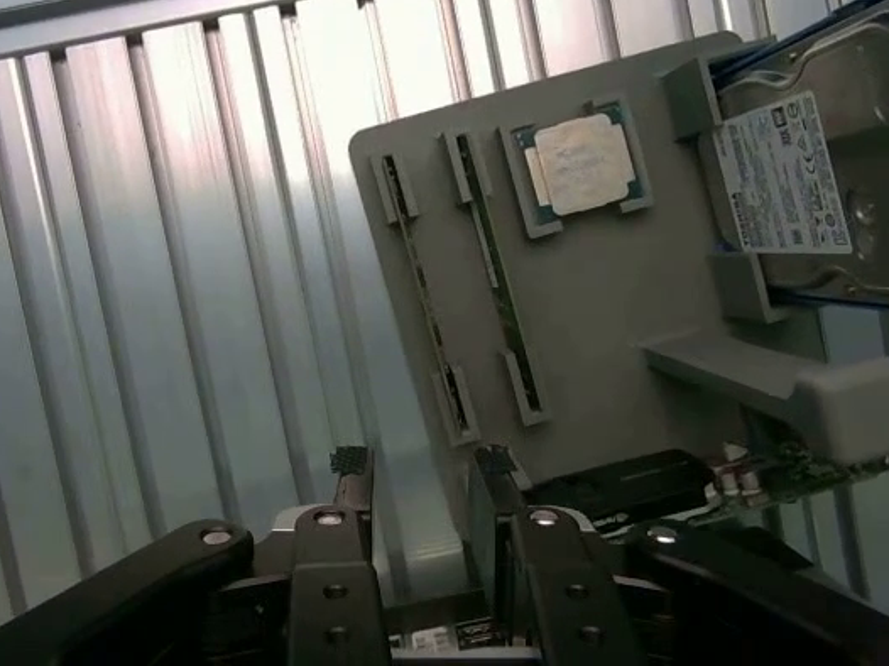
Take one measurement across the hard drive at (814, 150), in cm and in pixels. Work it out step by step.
Real span ≈ 10.8 cm
Edges: (814, 27), (814, 298)
Apparent span = 298 - 27 = 271 px
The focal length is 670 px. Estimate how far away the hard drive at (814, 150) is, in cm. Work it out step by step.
Distance = focal length * real span / apparent span = 670 * 10.8 / 271 = 26.7 cm
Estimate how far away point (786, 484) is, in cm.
26.9
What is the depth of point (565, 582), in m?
0.087
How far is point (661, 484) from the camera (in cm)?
27.7
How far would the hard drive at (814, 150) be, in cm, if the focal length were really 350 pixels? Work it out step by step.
Distance = focal length * real span / apparent span = 350 * 10.8 / 271 = 13.9 cm
